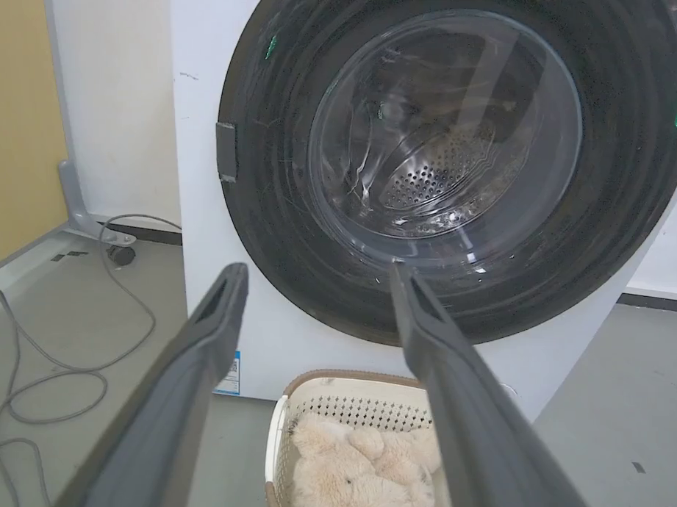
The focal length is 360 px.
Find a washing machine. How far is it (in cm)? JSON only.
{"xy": [461, 137], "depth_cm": 43.6}
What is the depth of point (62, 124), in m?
0.914
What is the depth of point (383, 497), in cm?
41.4
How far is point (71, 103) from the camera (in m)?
0.927
